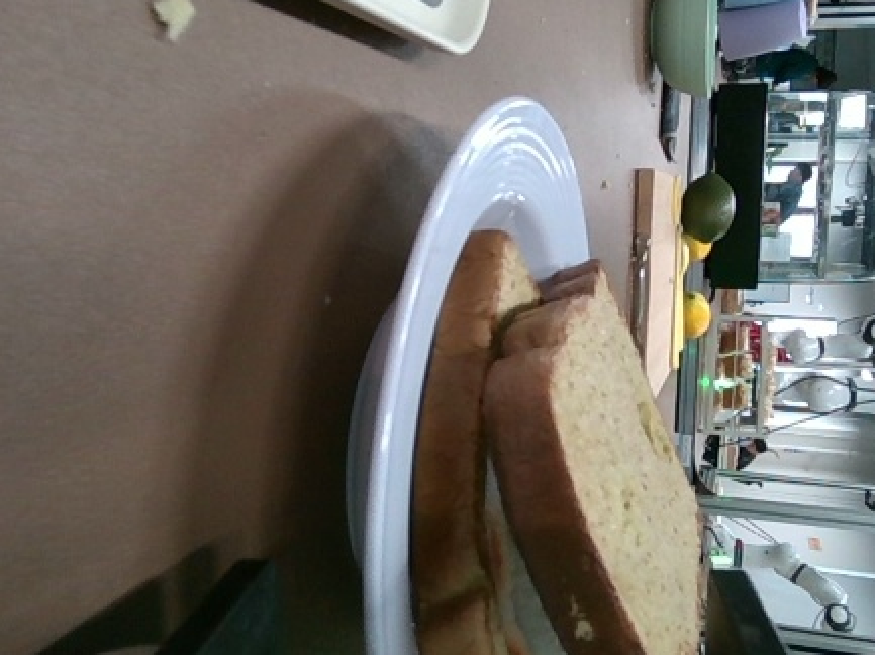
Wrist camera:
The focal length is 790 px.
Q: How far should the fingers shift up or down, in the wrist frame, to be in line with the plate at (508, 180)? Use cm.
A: 9.6 centimeters up
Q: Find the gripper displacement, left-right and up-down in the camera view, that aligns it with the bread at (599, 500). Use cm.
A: 2.5 centimeters to the right; 1.3 centimeters up
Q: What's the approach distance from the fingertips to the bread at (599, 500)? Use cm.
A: around 3.4 centimeters
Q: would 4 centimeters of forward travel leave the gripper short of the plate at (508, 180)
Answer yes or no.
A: yes
